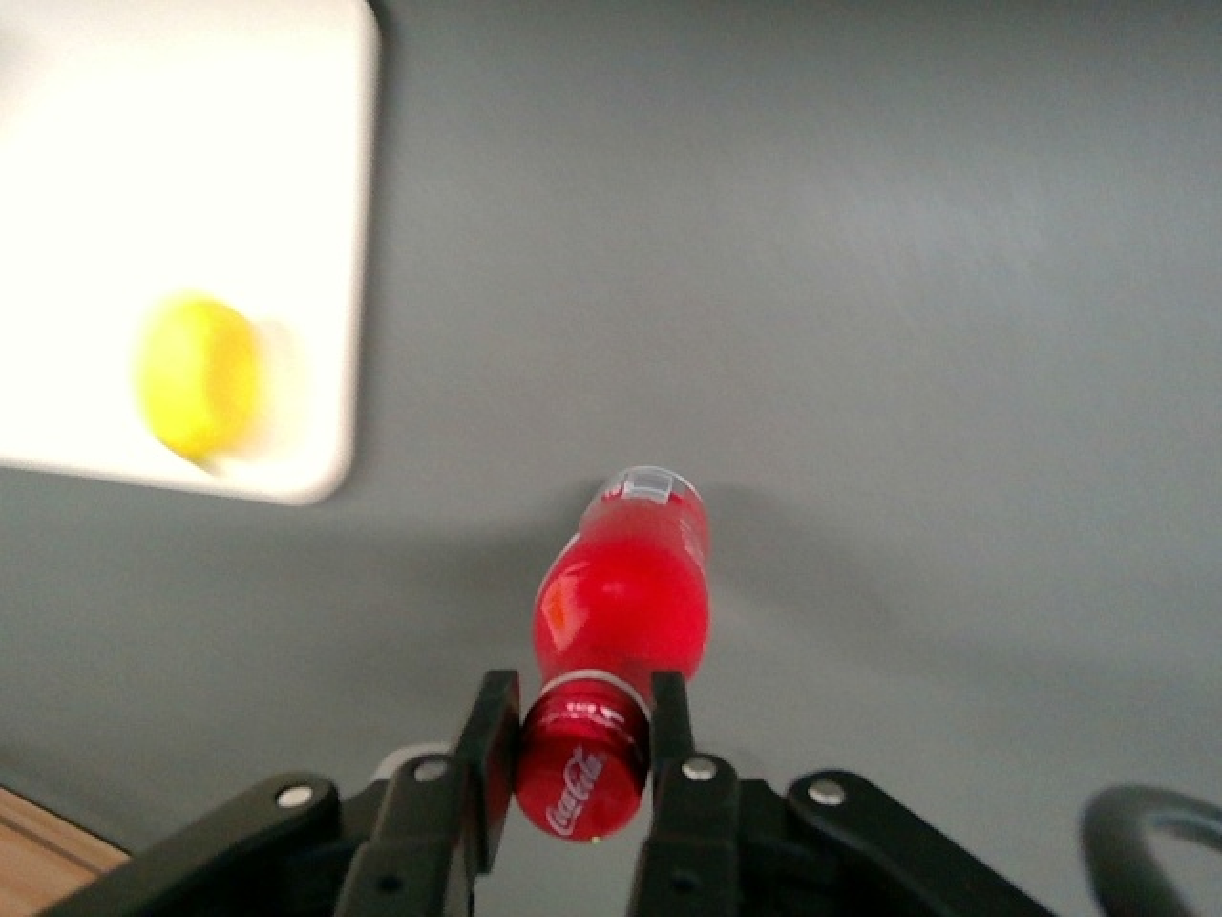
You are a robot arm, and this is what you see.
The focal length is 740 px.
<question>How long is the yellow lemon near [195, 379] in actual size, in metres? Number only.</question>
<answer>0.078</answer>
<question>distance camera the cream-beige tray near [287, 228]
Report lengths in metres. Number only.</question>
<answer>0.373</answer>
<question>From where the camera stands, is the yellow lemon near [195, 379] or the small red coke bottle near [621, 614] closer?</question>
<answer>small red coke bottle</answer>
